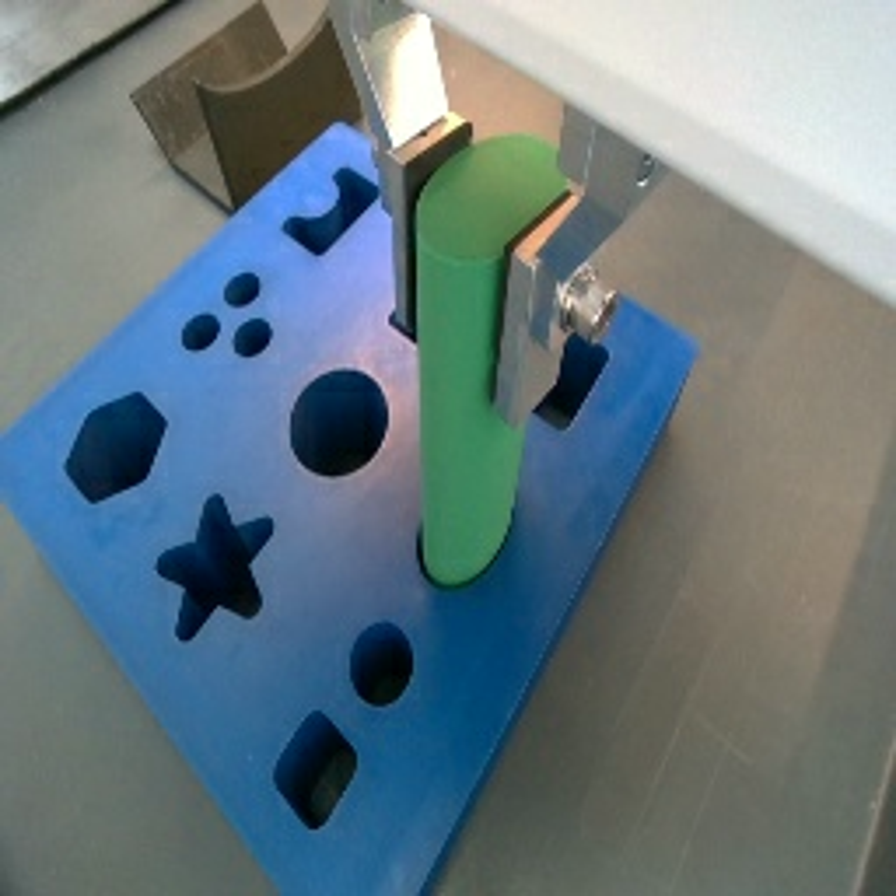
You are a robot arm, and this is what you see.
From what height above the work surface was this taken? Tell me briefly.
The lens's height over the work surface is 242 millimetres.

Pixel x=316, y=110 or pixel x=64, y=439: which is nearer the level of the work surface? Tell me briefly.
Of pixel x=316, y=110 and pixel x=64, y=439, pixel x=316, y=110 is lower.

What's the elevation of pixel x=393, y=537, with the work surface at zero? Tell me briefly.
Measured up from the work surface, pixel x=393, y=537 is at 50 millimetres.

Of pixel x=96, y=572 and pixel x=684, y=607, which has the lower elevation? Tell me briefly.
The one that's lower is pixel x=684, y=607.

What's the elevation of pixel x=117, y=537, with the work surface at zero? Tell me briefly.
Pixel x=117, y=537 is 50 millimetres above the work surface.

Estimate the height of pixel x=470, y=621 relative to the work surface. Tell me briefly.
Measured up from the work surface, pixel x=470, y=621 is at 50 millimetres.

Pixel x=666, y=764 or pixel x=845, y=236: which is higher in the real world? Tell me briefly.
Of pixel x=666, y=764 and pixel x=845, y=236, pixel x=845, y=236 is higher.

